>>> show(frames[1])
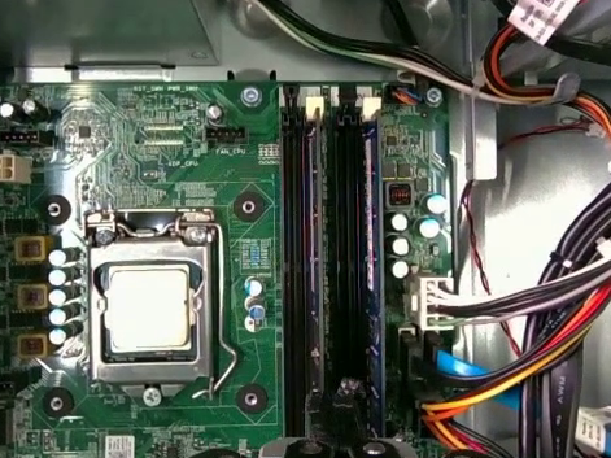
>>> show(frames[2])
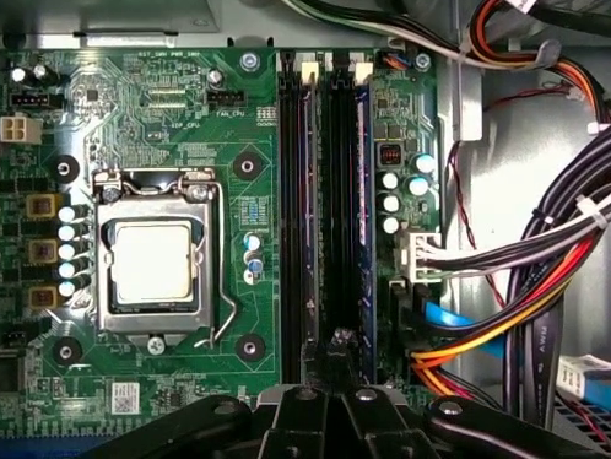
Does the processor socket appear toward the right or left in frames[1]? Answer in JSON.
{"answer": "left"}
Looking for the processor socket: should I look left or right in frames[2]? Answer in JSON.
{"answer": "left"}
